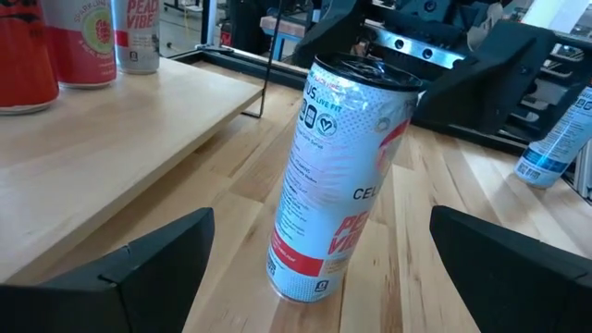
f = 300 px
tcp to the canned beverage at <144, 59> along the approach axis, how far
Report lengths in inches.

11.3 in

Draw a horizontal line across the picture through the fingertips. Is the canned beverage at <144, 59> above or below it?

above

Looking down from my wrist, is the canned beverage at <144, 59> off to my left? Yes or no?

yes

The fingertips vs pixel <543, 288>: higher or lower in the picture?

higher

